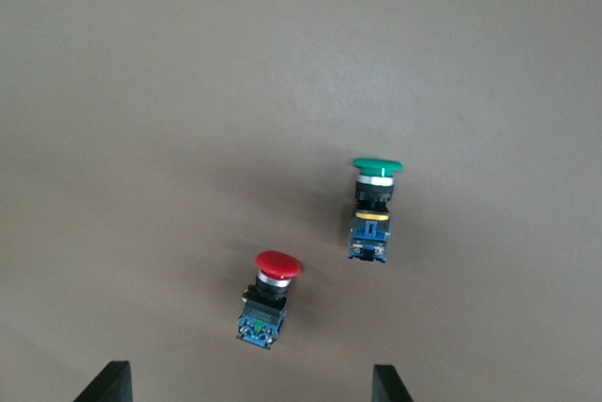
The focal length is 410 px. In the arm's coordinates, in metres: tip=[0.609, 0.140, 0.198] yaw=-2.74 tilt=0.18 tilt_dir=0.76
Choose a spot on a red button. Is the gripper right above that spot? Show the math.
Red button: pixel (276, 265)
Going straight down, the gripper lands at: (306, 252)
Offset right in the image ≈ -0.022 m
Offset up in the image ≈ -0.005 m
Image right, in the arm's axes = (cos(yaw), sin(yaw)) = (cos(-2.74), sin(-2.74)) = (-0.920, -0.391)
Image up, in the arm's axes = (-sin(yaw), cos(yaw)) = (0.391, -0.920)
Move = offset right * image right + offset up * image up = -0.022 * (-0.920, -0.391) + (-0.005) * (0.391, -0.920) = (0.018, 0.013) m
Goal = tip + move = (0.609, 0.140) + (0.018, 0.013) = (0.627, 0.153) m
Length of the move = sqrt(0.018^2 + 0.013^2) = 0.022 m
Lined up (within 0.02 m)? 0.022 >= 0.02, so no
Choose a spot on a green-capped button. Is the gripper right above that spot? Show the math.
Green-capped button: pixel (373, 167)
Going straight down, the gripper lands at: (306, 252)
Offset right in the image ≈ 0.054 m
Offset up in the image ≈ 0.075 m
Image right, in the arm's axes = (cos(yaw), sin(yaw)) = (cos(-2.74), sin(-2.74)) = (-0.920, -0.391)
Image up, in the arm's axes = (-sin(yaw), cos(yaw)) = (0.391, -0.920)
Move = offset right * image right + offset up * image up = 0.054 * (-0.920, -0.391) + 0.075 * (0.391, -0.920) = (-0.020, -0.090) m
Goal = tip + move = (0.609, 0.140) + (-0.020, -0.090) = (0.589, 0.050) m
Length of the move = sqrt((-0.020)^2 + (-0.090)^2) = 0.092 m
Lined up (within 0.02 m)? 0.092 >= 0.02, so no
